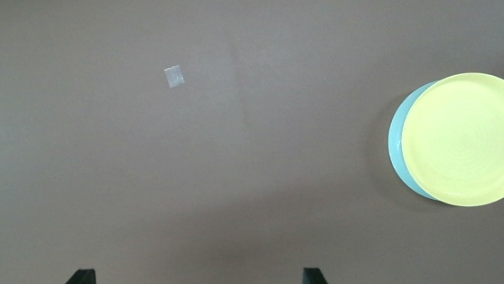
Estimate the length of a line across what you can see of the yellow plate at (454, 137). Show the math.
Real size ≈ 18.6 cm
Edges: (454, 75), (454, 204)
Apparent size = 204 - 75 = 129 px
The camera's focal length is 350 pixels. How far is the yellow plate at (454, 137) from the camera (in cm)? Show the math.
Depth = focal length · real size / apparent size = 350 · 18.6 / 129 = 50.5 cm
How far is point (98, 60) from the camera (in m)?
0.538
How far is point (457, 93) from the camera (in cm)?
49.6
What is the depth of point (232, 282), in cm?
54.7
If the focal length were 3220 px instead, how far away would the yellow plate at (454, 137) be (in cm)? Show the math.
Depth = focal length · real size / apparent size = 3220 · 18.6 / 129 = 464.3 cm
